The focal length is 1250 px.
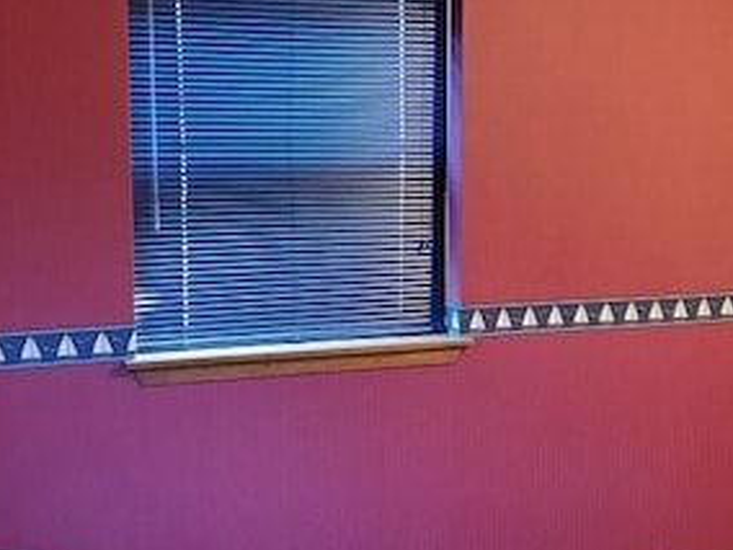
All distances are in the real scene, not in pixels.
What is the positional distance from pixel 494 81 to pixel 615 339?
0.84 meters

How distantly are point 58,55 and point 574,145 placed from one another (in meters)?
1.42

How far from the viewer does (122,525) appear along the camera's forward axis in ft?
10.5

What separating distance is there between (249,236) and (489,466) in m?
0.95

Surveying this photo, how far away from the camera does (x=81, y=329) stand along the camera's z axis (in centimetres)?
311

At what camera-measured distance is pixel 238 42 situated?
3224 mm

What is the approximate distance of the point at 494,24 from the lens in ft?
11.2

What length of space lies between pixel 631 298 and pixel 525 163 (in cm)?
53

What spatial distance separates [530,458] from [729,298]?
0.79 meters

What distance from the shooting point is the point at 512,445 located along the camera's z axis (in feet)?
11.7

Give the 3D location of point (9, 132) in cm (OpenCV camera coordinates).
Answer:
(-84, -33, 299)

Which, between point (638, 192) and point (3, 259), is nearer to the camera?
point (3, 259)

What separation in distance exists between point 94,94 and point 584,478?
176 cm

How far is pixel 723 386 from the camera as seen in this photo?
3.78 meters

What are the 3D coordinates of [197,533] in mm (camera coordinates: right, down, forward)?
(-436, 668, 3262)

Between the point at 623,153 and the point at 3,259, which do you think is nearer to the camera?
the point at 3,259

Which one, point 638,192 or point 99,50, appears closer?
point 99,50

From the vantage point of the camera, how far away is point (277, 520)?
131 inches

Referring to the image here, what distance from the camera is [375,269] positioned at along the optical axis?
3.44 m

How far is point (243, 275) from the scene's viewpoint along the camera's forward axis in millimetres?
3301

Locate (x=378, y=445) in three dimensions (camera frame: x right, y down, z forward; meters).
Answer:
(0.03, 0.46, 3.41)
